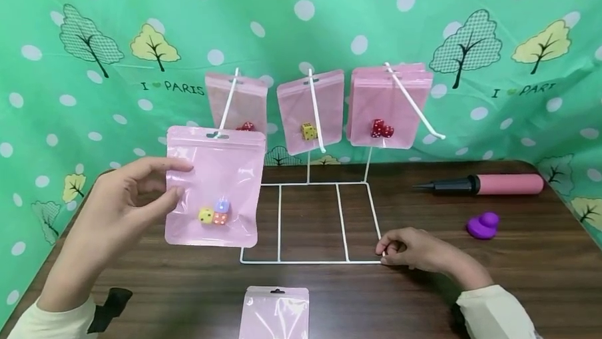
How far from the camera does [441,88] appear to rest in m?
0.570

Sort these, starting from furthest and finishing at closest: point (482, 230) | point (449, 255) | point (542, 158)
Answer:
point (542, 158) > point (482, 230) > point (449, 255)

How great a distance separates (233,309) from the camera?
0.465 metres

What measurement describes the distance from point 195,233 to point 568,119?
26.42 inches

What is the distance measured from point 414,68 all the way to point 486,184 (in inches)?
12.29

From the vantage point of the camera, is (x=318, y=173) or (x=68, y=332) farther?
(x=318, y=173)

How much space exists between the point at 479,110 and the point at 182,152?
0.524 m

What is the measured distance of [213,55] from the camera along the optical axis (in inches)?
20.12

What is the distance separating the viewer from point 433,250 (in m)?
0.444

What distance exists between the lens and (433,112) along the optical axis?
0.603m

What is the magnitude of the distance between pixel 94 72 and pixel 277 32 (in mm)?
336

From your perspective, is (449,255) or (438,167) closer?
(449,255)

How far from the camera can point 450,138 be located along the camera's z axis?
0.632 m

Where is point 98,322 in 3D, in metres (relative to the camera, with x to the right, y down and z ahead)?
(-0.209, 0.175, 0.291)

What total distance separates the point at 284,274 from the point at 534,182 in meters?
0.509

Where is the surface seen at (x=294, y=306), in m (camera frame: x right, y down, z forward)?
(-0.011, 0.240, 0.471)

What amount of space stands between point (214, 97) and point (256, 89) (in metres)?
0.076

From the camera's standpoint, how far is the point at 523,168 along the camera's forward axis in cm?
71.5

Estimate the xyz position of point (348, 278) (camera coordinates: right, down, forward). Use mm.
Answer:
(80, 205, 514)

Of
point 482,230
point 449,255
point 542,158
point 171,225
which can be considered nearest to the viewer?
point 171,225

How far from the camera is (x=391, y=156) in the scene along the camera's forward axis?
703 mm

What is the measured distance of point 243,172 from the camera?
13.71 inches

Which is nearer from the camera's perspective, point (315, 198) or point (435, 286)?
point (435, 286)
